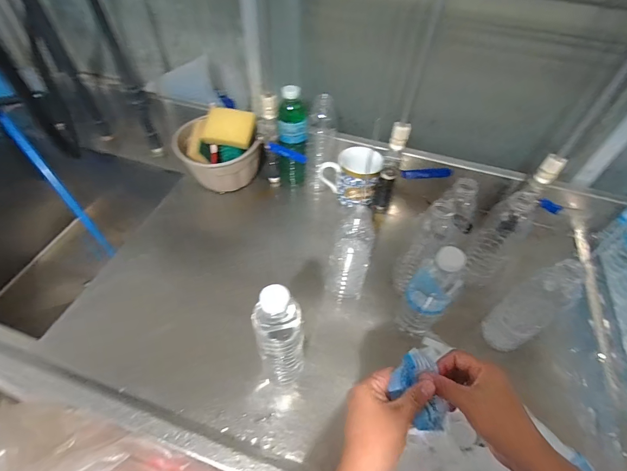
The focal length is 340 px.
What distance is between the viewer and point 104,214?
1081 millimetres

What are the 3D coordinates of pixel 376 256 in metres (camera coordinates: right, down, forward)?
(0.124, 0.041, 0.667)

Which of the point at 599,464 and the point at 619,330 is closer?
the point at 599,464

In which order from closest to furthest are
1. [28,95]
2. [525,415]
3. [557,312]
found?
[525,415] < [557,312] < [28,95]

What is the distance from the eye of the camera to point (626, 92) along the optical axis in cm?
57.6

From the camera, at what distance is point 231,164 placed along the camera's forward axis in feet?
2.26

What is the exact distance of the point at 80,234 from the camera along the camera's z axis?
1.02 m

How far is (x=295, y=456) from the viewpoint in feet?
1.48

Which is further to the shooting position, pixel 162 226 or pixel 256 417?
pixel 162 226

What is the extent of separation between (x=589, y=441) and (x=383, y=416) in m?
0.36

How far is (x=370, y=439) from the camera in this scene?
311 mm

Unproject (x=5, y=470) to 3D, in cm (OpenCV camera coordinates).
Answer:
(-47.1, 35.9, 51.7)

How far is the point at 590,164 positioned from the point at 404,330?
0.49 metres

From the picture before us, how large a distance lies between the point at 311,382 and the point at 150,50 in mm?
892

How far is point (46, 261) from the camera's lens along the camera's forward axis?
945 millimetres

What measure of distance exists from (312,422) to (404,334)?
192mm

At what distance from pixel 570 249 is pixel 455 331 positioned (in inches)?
13.57

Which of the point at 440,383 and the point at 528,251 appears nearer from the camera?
the point at 440,383

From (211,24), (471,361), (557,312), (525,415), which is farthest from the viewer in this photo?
(211,24)

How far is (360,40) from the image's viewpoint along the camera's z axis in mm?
763

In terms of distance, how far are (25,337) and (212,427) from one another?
33.5cm

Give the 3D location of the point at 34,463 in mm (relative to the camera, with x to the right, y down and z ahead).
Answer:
(-462, 376, 559)

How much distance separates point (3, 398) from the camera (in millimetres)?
1010
